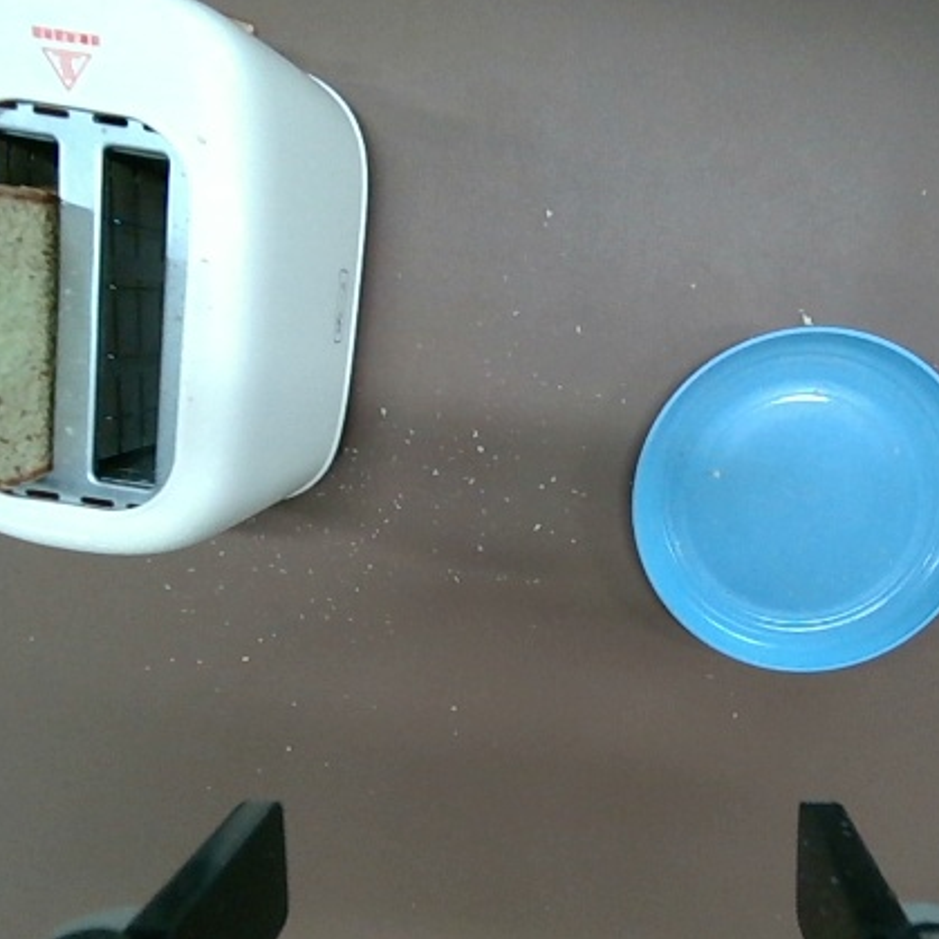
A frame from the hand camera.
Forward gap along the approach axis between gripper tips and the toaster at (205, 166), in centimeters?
approximately 16.8cm
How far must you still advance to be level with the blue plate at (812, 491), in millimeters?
approximately 343mm
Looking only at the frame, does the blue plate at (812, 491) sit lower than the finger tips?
no
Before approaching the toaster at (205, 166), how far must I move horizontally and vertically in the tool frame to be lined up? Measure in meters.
0.135m to the left, then 0.168m up
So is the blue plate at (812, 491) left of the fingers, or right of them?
right
